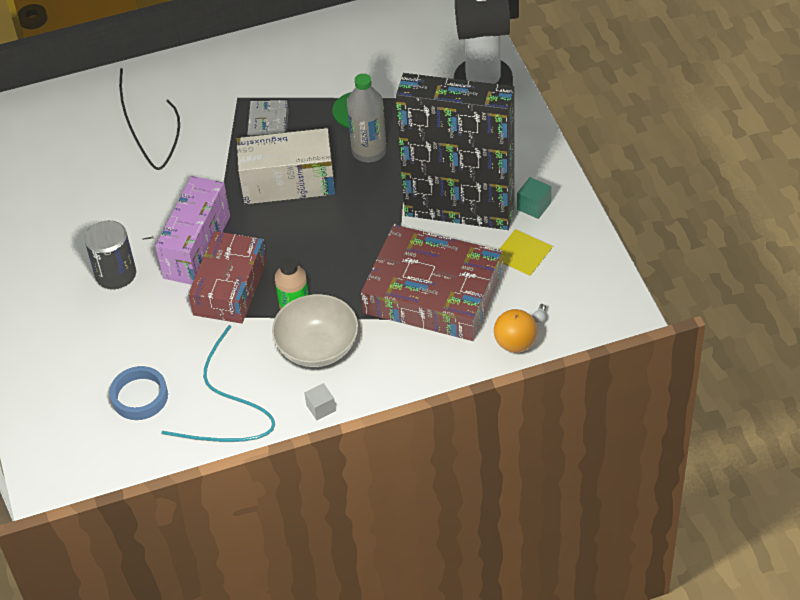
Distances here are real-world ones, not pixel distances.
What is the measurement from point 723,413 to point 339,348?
1.138 meters

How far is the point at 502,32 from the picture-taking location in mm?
3245

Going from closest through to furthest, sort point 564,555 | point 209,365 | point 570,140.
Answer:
point 209,365 → point 564,555 → point 570,140

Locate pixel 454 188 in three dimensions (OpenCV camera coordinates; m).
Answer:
(0.096, -0.197, 3.120)

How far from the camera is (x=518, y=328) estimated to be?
116.30 inches

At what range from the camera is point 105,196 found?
10.755 feet

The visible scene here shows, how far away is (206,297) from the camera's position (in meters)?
3.036

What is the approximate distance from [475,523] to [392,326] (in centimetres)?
37.8

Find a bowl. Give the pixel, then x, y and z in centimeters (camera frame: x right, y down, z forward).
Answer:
(315,330), at (-14.6, 5.3, 304.9)

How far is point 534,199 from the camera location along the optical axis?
315.9cm

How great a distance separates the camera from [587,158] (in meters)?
4.304

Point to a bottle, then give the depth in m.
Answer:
(366, 121), 3.214 m

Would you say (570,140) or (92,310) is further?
(570,140)

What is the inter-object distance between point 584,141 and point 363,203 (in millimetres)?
1241

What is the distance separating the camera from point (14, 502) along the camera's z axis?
2.863 metres

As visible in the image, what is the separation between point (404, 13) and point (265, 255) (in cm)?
68.9

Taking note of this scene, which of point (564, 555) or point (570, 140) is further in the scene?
point (570, 140)

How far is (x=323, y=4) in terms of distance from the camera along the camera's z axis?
3565 mm

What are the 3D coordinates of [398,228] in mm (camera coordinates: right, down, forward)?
(-3, -126, 3111)
